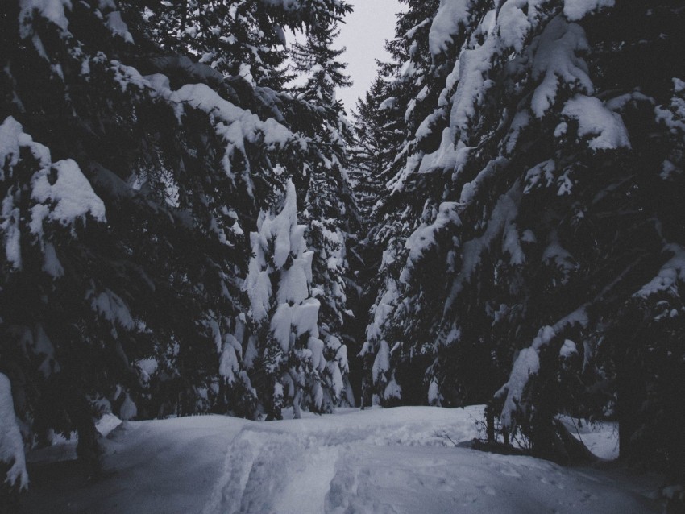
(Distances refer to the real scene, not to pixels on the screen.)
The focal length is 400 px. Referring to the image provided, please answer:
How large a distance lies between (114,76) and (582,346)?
5.02m

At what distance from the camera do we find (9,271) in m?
2.78

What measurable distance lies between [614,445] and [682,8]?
6.68m

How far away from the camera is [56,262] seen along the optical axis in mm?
3240

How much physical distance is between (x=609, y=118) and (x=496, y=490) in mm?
3459

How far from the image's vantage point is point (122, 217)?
419cm

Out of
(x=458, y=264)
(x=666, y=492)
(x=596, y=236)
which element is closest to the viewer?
(x=666, y=492)

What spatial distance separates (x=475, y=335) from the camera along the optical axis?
5566mm

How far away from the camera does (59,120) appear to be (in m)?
3.65

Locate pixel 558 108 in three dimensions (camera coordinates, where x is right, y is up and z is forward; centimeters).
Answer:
(214, 147, 400)

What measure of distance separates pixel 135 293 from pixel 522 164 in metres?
4.67

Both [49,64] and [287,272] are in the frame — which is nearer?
[49,64]

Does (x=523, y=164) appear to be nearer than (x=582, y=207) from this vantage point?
No

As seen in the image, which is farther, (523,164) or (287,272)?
(287,272)

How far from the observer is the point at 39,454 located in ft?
17.4

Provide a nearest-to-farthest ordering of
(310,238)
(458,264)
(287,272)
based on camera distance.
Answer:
(458,264)
(287,272)
(310,238)

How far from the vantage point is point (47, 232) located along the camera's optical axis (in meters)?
2.73

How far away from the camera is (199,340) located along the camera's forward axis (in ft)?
15.0

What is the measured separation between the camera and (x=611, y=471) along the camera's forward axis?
4699 mm

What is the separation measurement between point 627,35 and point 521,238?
2.45m

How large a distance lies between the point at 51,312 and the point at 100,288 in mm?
440

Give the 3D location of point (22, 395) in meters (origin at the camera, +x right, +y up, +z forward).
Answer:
(-2.41, -1.05, 3.04)

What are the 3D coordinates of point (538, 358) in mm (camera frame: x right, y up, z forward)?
(1928, -1001, 3969)
